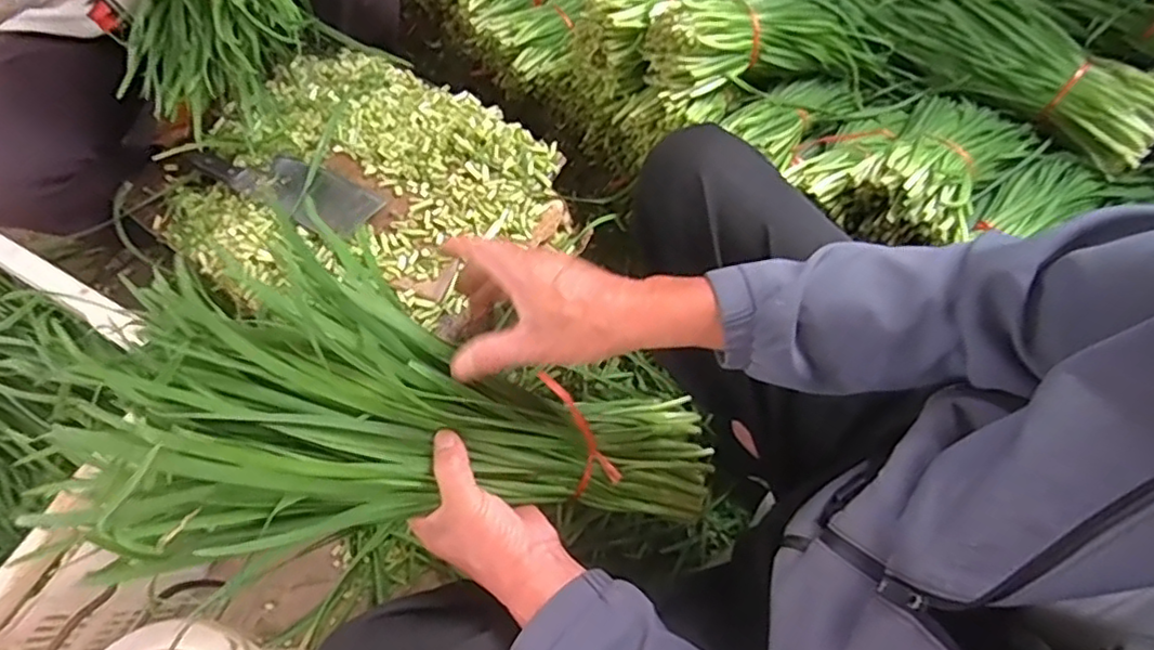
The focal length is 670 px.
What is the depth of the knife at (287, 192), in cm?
79.6
